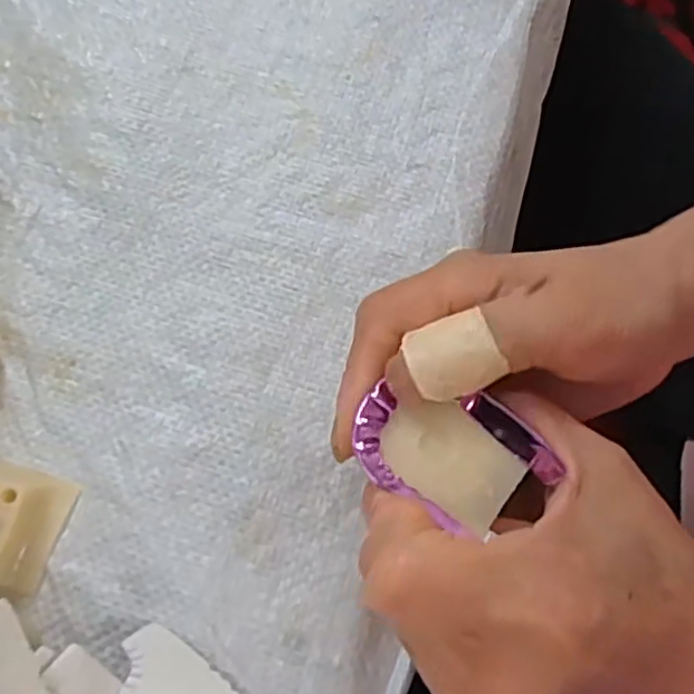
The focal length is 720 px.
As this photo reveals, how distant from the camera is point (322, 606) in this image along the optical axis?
25.4 cm

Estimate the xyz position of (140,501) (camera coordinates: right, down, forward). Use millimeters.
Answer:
(-72, 53, 268)

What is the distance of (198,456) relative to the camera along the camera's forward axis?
0.889 feet

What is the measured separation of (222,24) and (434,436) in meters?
0.224

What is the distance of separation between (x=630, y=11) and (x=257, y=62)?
3.328 feet

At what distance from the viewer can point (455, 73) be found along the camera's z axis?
305mm

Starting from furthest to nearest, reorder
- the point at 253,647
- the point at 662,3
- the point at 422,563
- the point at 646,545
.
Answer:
1. the point at 662,3
2. the point at 253,647
3. the point at 646,545
4. the point at 422,563

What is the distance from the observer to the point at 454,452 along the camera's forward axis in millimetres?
198

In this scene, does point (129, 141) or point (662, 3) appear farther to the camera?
point (662, 3)

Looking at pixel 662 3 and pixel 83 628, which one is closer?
pixel 83 628

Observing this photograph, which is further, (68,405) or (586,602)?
(68,405)

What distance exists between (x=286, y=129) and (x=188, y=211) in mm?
54

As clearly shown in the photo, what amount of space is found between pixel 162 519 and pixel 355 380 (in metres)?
0.103

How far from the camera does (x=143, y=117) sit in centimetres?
31.0

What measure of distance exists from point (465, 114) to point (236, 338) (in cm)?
13.5

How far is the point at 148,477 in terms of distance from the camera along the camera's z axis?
270 millimetres

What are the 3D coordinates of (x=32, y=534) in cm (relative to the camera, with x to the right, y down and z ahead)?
(-10.6, 6.3, 26.4)

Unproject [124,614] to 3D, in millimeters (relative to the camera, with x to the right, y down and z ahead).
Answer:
(-74, 89, 259)

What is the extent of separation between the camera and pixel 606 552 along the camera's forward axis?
17.6cm

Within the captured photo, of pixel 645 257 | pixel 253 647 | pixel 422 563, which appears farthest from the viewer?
pixel 253 647

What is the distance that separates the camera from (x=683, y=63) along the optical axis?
1066 mm

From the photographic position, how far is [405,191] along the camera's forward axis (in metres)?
0.293

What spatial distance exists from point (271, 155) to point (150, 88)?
63 millimetres
